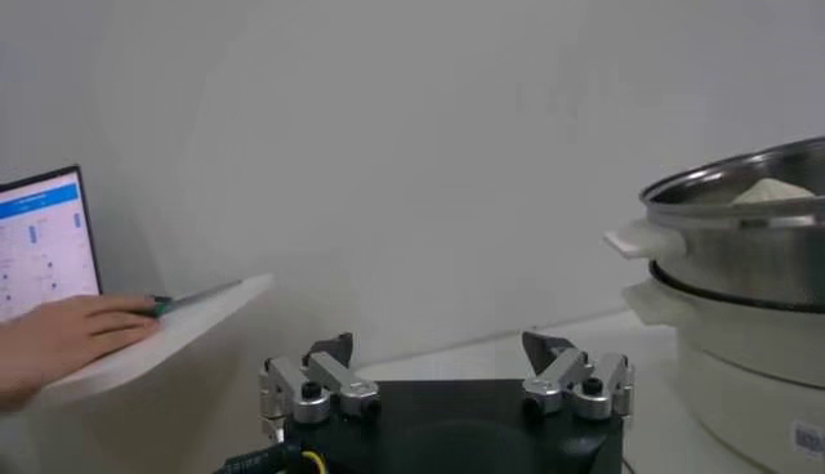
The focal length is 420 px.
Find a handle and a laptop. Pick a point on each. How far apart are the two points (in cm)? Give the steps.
Handle: pixel (642, 241), depth ≈ 35.0 cm
Laptop: pixel (49, 272), depth ≈ 68.5 cm
Gap across the image ≈ 79.0 cm
Depth gap = 68.5 − 35.0 = 33.5 cm
Distance = √(gap across the image² + depth gap²) = √(79.0² + 33.5²) = 85.8 cm
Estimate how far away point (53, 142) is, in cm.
76.5
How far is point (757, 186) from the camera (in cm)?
41.5
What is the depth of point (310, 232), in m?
0.726
